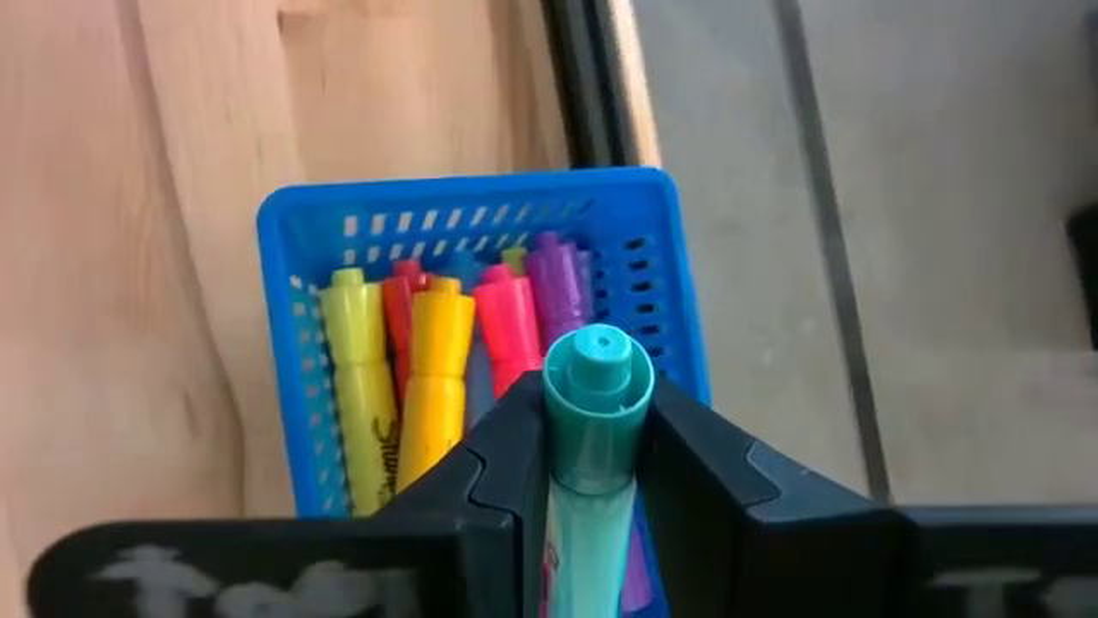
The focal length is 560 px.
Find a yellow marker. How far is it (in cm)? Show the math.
Pixel: (352, 297)
Edges: (337, 395), (391, 386)
Span in pixels = √((391 − 337)² + (395 − 386)²) = 55 px
Physical span ≈ 1.4 cm
Distance from the camera = focal length × physical span / span in pixels = 560 × 1.4 / 55 = 14.3 cm
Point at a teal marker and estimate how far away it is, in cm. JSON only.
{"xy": [601, 375], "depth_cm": 8.2}
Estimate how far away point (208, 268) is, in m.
0.170
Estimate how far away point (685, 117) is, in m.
1.268
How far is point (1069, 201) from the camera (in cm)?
179.5
